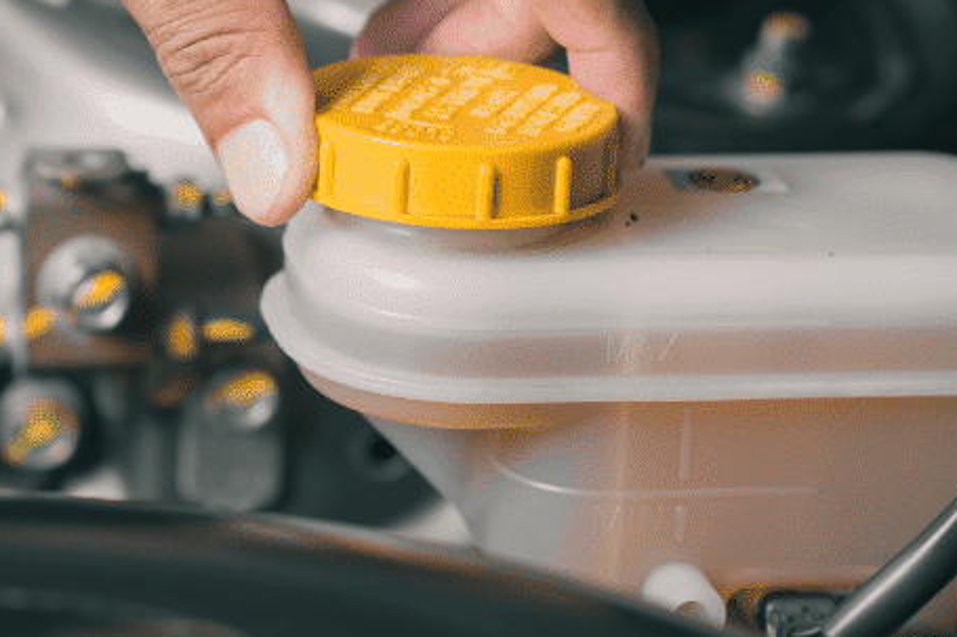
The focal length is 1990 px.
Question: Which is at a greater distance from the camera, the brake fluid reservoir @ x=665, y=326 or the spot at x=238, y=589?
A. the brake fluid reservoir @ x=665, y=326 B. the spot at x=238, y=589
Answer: A.

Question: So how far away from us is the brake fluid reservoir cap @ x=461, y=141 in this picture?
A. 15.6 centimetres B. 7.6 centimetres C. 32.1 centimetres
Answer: C.

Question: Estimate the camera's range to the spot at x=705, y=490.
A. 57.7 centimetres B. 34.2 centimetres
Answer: B.

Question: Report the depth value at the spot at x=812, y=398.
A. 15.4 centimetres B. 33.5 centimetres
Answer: B.

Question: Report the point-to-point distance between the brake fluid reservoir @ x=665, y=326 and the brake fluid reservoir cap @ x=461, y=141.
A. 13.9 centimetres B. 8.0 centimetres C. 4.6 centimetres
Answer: C.

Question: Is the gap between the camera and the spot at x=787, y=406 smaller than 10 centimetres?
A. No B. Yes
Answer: A.

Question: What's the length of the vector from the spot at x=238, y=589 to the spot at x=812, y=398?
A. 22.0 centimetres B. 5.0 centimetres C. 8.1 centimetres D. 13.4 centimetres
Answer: D.

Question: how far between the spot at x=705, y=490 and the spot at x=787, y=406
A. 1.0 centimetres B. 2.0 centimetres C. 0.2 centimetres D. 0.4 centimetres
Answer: B.

